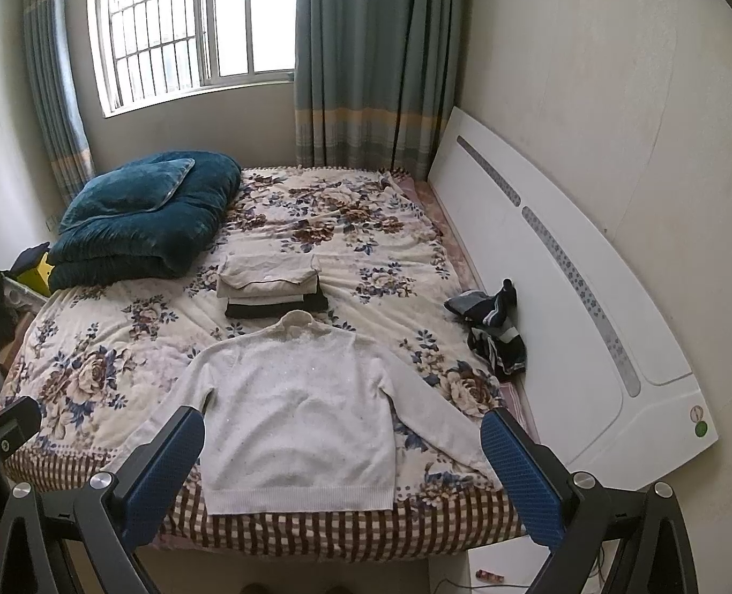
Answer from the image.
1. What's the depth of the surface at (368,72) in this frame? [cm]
154.3
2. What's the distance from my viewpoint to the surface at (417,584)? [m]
0.823
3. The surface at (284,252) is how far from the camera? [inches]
48.5
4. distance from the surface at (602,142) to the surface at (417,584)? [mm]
1533
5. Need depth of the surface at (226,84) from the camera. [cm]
163.0
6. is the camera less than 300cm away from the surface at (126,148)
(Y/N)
Y.
